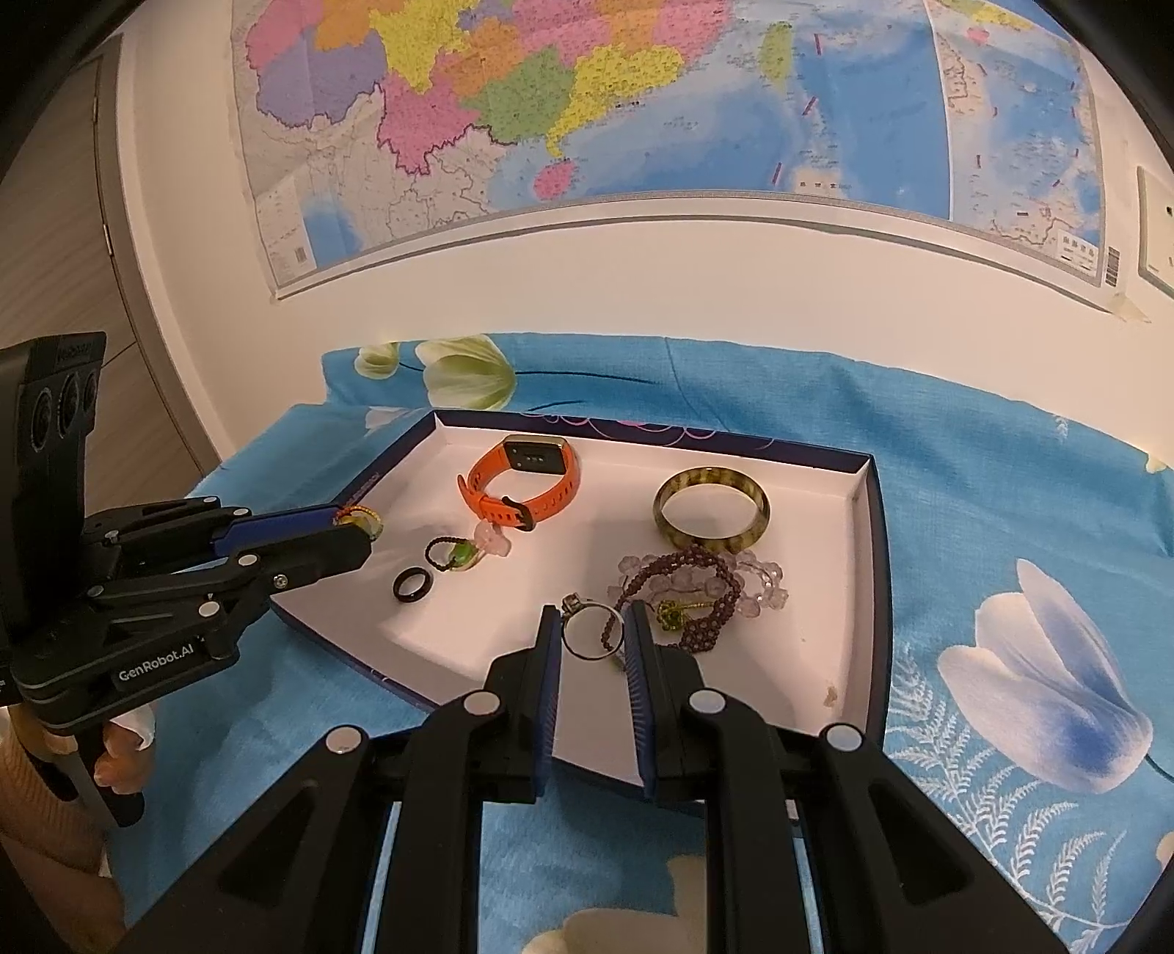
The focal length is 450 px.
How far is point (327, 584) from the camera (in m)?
0.236
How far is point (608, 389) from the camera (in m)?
0.343
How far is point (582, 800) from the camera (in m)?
0.137
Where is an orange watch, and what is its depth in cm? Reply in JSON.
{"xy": [523, 452], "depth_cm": 27.8}
